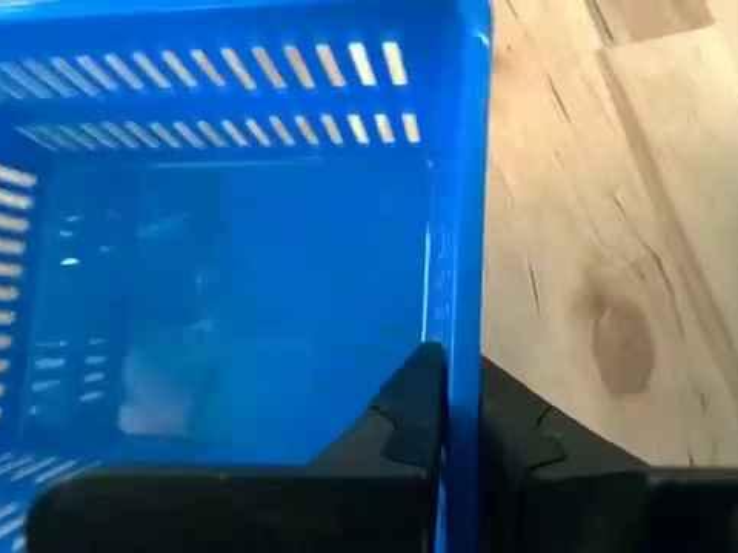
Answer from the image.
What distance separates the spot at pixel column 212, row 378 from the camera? 16.0cm
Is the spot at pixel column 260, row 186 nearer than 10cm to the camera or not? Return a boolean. false
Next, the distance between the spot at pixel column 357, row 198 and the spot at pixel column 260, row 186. 3.4cm
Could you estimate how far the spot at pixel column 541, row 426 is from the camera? 6.7cm
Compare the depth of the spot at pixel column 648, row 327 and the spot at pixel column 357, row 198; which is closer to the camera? the spot at pixel column 648, row 327
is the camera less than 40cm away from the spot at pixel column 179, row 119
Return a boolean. true
